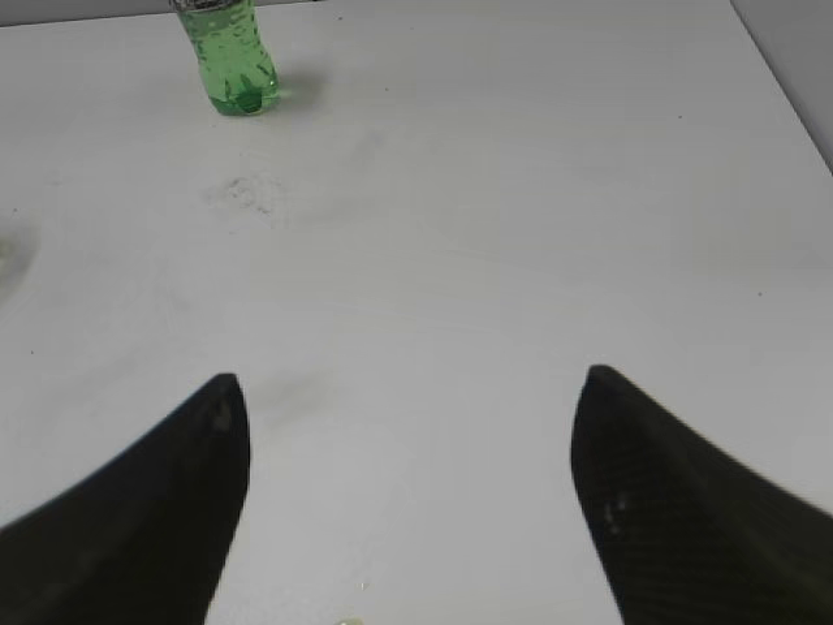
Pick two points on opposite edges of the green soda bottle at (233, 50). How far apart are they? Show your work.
Actual span ≈ 4.9 cm
Edges: (200, 61), (261, 42)
Span in pixels = √((261 − 200)² + (61 − 42)²) = 64 px
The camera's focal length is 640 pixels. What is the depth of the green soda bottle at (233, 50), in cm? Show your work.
Depth = focal length × actual span ÷ span in pixels = 640 × 4.9 ÷ 64 = 49.0 cm
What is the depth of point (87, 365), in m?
0.403
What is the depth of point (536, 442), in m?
0.356
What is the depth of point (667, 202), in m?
0.452
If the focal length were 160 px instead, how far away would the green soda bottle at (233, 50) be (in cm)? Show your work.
Depth = focal length × actual span ÷ span in pixels = 160 × 4.9 ÷ 64 = 12.2 cm
